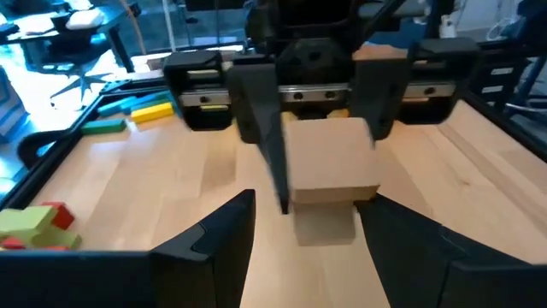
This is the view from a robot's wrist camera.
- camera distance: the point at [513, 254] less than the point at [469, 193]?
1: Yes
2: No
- 1
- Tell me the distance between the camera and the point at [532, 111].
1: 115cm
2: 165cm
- 2
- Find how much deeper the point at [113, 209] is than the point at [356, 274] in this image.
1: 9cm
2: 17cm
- 1
